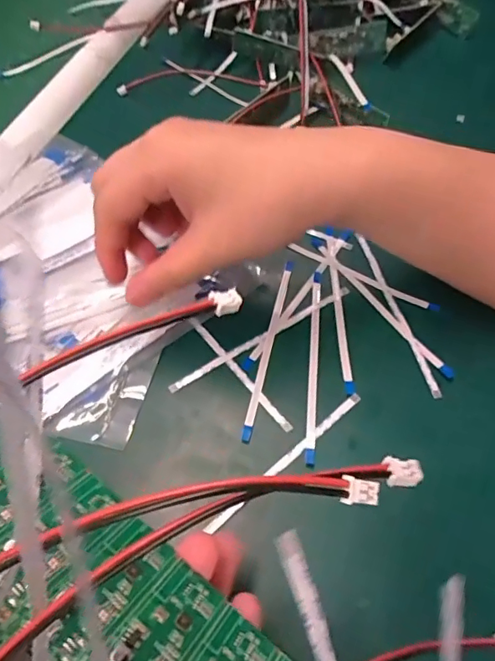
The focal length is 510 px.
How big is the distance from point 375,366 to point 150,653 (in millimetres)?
176

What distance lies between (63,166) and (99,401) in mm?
184

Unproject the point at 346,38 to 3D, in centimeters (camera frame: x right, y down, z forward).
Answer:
(8.1, -23.7, 41.6)

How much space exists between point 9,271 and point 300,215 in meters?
0.178

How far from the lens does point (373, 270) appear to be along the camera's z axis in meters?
0.308

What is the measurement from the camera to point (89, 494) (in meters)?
0.179

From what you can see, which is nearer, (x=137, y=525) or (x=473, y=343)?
(x=137, y=525)

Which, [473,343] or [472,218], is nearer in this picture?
[472,218]

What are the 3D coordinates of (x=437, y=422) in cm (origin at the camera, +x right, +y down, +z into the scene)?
(9.7, 4.6, 25.9)

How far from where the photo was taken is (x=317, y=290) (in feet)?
0.988

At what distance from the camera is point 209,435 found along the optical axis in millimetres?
256

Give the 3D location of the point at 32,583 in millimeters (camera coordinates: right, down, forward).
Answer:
(-64, 75, 151)

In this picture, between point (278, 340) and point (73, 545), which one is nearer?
point (73, 545)

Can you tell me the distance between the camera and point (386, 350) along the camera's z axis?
0.280 meters

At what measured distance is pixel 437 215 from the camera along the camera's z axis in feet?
0.790

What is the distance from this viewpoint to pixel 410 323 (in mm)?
291

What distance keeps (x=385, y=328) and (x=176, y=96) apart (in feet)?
0.867

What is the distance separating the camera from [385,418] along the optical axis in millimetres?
262

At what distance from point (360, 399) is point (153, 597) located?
0.476 ft

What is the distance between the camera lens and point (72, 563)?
0.159 m

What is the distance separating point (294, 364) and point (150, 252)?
0.096 meters

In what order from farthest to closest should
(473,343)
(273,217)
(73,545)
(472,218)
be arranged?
(473,343)
(472,218)
(273,217)
(73,545)

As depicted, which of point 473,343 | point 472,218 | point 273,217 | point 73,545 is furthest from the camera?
point 473,343
